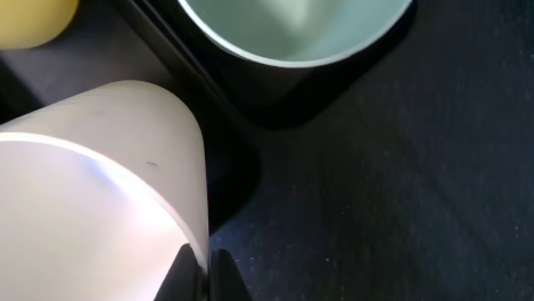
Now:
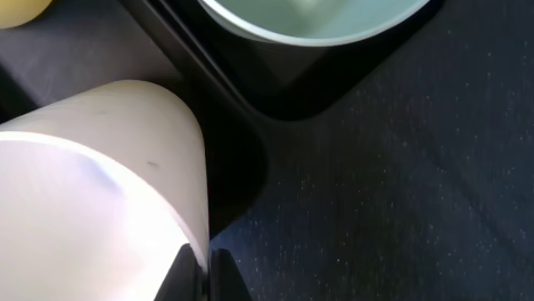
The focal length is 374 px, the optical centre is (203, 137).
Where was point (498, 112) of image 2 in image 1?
[469, 123]
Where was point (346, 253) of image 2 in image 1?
[334, 253]
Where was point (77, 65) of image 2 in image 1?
[90, 81]
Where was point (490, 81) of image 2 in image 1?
[461, 95]
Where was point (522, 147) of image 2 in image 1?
[492, 155]
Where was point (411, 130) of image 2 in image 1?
[391, 139]
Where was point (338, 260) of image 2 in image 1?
[327, 259]
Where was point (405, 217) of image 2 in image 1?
[388, 219]
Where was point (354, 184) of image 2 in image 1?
[340, 188]
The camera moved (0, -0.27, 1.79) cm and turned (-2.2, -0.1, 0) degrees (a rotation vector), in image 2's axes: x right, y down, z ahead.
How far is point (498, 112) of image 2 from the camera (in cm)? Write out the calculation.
In image 1: (469, 123)
Lens distortion: small
Without the rotation = (469, 123) rotated by (2.2, 0.1, 0) degrees = (471, 109)
Parallax in x = 471 - 498 = -27 px
Pixels from centre = 471 - 203 = 268 px
Depth = (focal length × move right - pixels from centre × move ahead) / parallax = (374 × 0 - 268 × 1.79) / (-27) = (0 - 479.72) / (-27) = -479.72 / (-27) = 17.8 cm
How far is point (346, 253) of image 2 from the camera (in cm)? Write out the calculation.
In image 1: (334, 253)
Lens distortion: small
Without the rotation = (334, 253) rotated by (2.2, 0.1, 0) degrees = (333, 238)
Parallax in y = 238 - 253 = -15 px
Pixels from centre = 238 - 137 = 101 px
Depth = (focal length × move down - pixels from centre × move ahead) / parallax = (374 × (-0.27) - 101 × 1.79) / (-15) = (-100.98 - 180.79) / (-15) = -281.77 / (-15) = 18.8 cm
